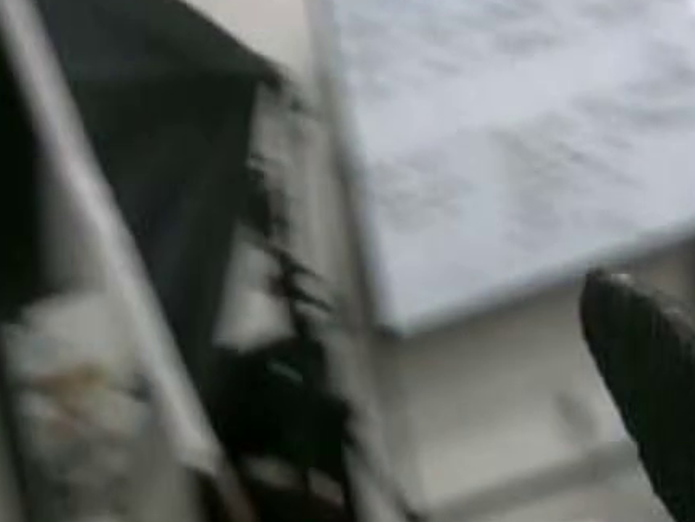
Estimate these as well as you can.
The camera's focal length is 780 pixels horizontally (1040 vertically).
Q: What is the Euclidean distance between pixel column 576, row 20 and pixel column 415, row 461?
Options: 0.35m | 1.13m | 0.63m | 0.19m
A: 1.13m
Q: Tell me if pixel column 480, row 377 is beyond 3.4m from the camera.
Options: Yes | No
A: No
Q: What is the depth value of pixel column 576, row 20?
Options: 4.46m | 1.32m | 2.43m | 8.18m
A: 2.43m
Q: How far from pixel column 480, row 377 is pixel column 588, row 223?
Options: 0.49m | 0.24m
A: 0.49m
